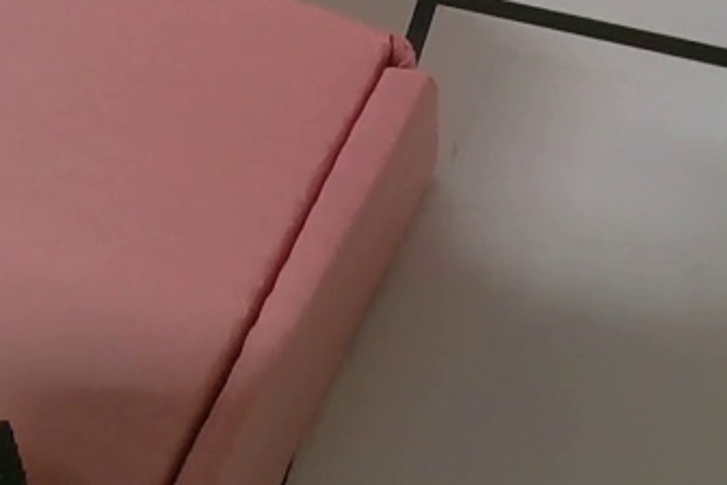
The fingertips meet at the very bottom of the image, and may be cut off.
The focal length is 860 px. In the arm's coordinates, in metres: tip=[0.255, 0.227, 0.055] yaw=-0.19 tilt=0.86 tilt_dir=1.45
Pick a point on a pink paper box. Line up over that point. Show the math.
Pink paper box: pixel (63, 182)
Spot straight below the gripper: (455, 481)
Gap right in the picture ~ -0.046 m
Gap up in the picture ~ 0.035 m
Picture right, in the arm's axes = (cos(yaw), sin(yaw)) = (cos(-0.19), sin(-0.19)) = (0.982, -0.189)
Picture up, in the arm's axes = (-sin(yaw), cos(yaw)) = (0.189, 0.982)
Move = gap right * picture right + gap up * picture up = -0.046 * (0.982, -0.189) + 0.035 * (0.189, 0.982) = (-0.039, 0.043) m
Goal = tip + move = (0.255, 0.227) + (-0.039, 0.043) = (0.216, 0.270) m
Distance to move = sqrt((-0.039)**2 + 0.043**2) = 0.058 m
Lined up to begin with (within 0.02 m)? 0.058 >= 0.02, so no
